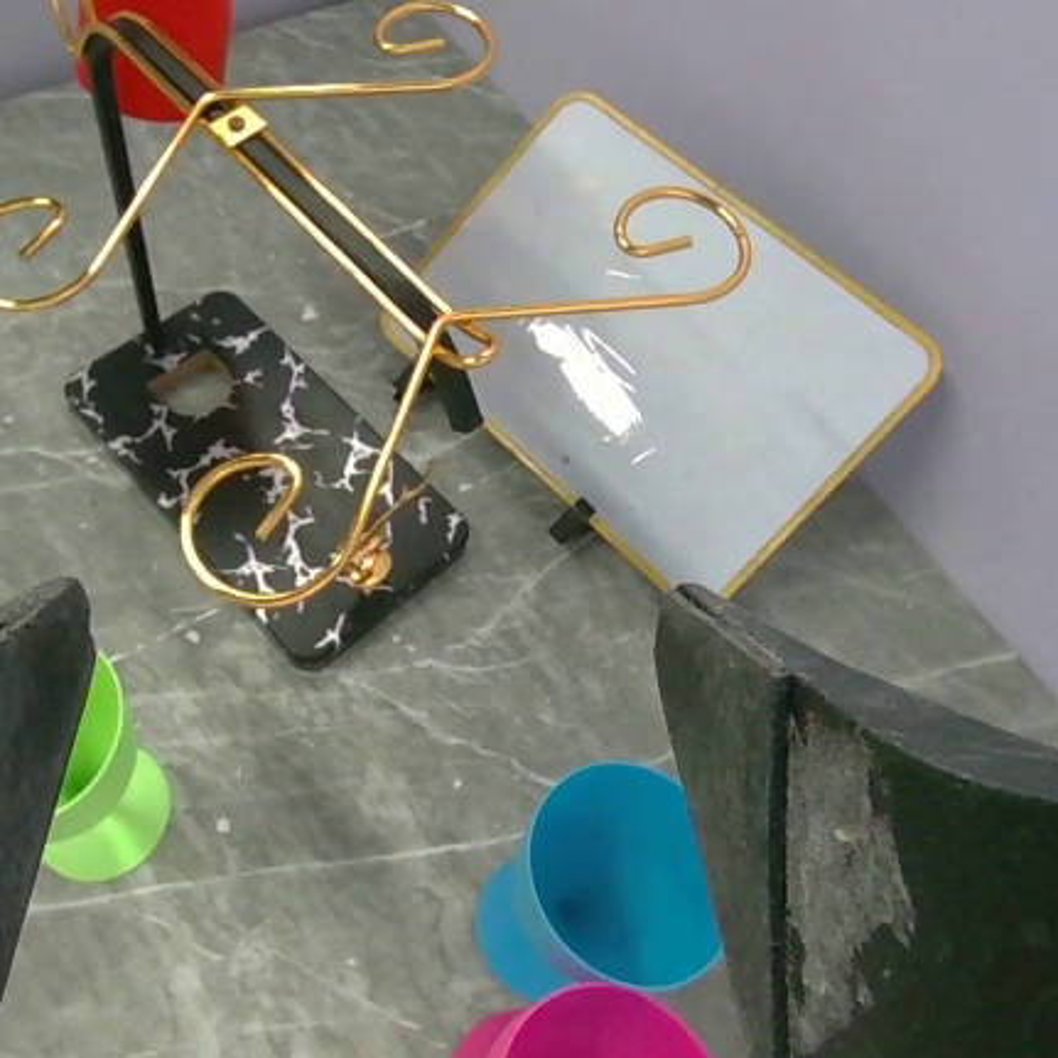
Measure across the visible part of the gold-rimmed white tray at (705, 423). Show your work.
True size ≈ 29.5 cm
Edges: (481, 193), (828, 490)
Apparent size = √((828 − 481)² + (490 − 193)²) = 457 px
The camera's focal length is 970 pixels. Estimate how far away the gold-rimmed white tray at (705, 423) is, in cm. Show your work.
Distance from the camera = focal length × true size / apparent size = 970 × 29.5 / 457 = 62.6 cm
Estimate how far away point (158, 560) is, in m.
0.600
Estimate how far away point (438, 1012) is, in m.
0.485
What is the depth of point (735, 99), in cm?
63.0
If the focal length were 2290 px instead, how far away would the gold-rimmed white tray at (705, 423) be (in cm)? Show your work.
Distance from the camera = focal length × true size / apparent size = 2290 × 29.5 / 457 = 147.8 cm
